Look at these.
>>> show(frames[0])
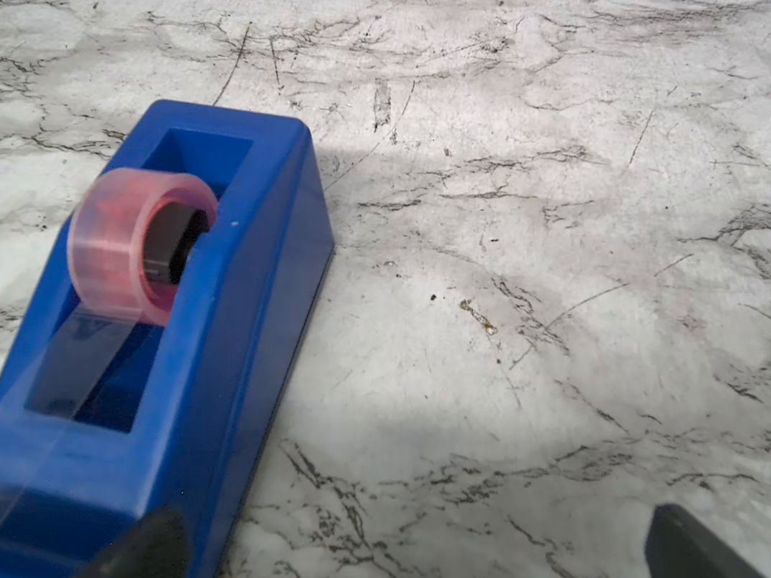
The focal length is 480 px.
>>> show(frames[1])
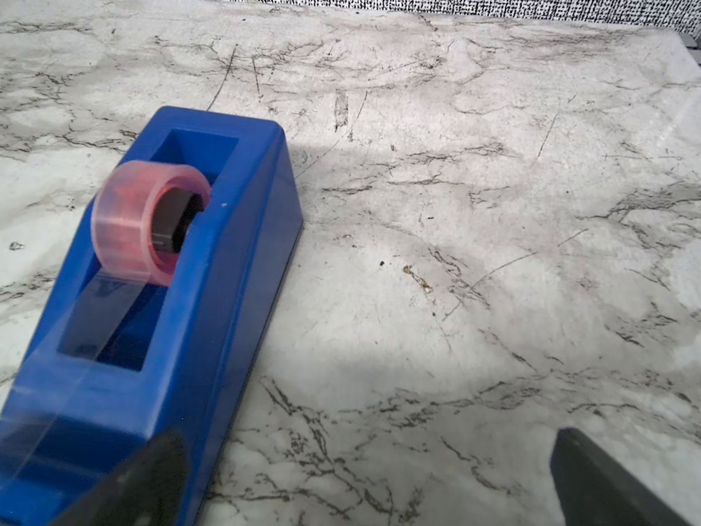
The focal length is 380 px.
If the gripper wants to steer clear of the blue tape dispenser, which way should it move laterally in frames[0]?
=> right
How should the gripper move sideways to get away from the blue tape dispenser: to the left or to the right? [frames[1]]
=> right
